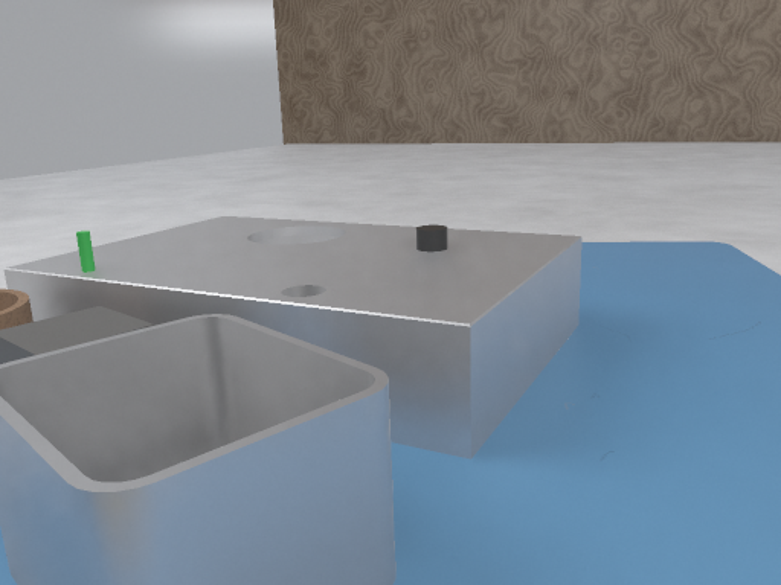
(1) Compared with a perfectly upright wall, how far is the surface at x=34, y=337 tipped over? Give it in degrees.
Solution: 90
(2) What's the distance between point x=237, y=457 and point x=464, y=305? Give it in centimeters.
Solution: 10
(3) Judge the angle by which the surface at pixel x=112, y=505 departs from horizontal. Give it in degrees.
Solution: 90
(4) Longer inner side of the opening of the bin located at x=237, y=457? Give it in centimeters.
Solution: 6
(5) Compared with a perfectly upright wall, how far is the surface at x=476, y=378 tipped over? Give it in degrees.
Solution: 0
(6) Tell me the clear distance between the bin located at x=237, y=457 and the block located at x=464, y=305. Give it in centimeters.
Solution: 3
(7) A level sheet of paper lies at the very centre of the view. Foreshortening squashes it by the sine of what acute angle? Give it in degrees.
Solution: 15
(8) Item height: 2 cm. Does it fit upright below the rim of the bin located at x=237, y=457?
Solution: Yes.
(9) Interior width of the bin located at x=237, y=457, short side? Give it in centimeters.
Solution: 5
